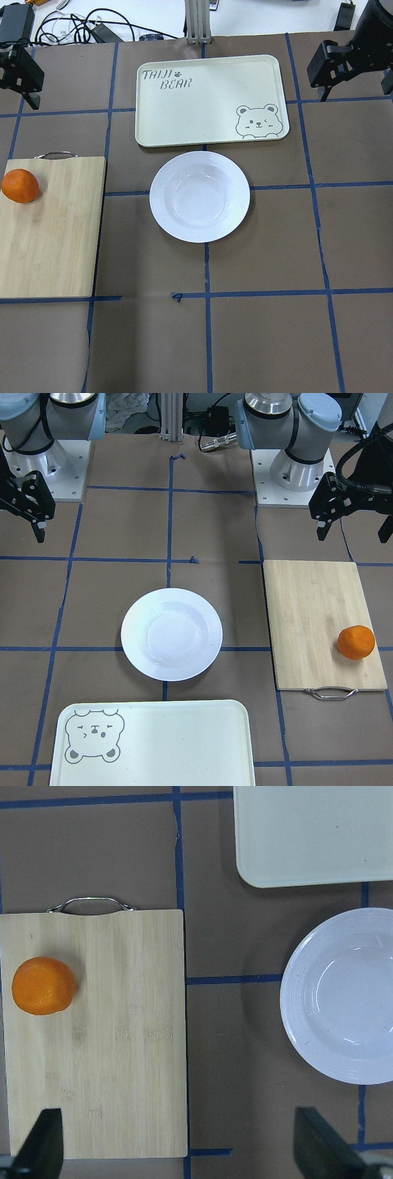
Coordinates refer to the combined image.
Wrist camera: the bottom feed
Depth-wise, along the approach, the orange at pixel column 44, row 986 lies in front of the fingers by 11 in.
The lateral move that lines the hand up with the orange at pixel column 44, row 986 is 5 in to the left.
